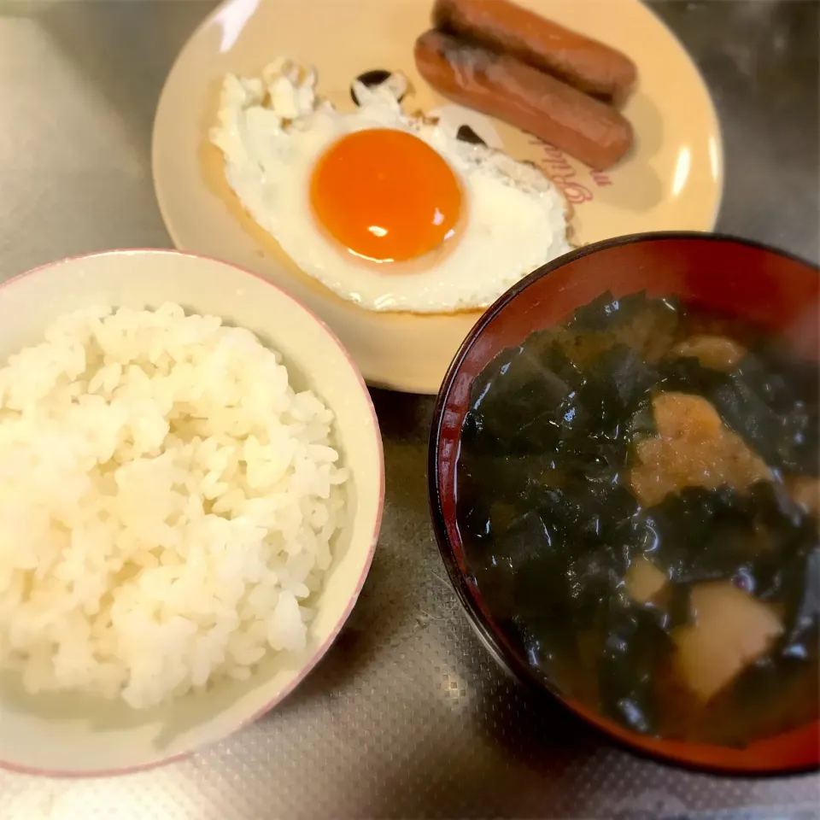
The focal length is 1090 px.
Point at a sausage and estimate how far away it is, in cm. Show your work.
Location: (524, 98)
Endpoints: (416, 47), (628, 149)
Apparent size = √((628 − 416)² + (149 − 47)²) = 235 px
Real size ≈ 6.6 cm
Distance = focal length × real size ÷ apparent size = 1090 × 6.6 ÷ 235 = 30.6 cm
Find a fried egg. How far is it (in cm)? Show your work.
Location: (383, 196)
Endpoints: (219, 121), (544, 262)
Apparent size = √((544 − 219)² + (262 − 121)²) = 354 px
Real size ≈ 9.8 cm
Distance = focal length × real size ÷ apparent size = 1090 × 9.8 ÷ 354 = 30.2 cm
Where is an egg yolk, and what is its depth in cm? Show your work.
Location: (385, 195)
Endpoints: (313, 171), (457, 219)
Apparent size = √((457 − 313)² + (219 − 171)²) = 152 px
Real size ≈ 4.2 cm
Distance = focal length × real size ÷ apparent size = 1090 × 4.2 ÷ 152 = 30.1 cm
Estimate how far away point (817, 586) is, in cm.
21.7
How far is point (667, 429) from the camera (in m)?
0.235
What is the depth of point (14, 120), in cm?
32.3
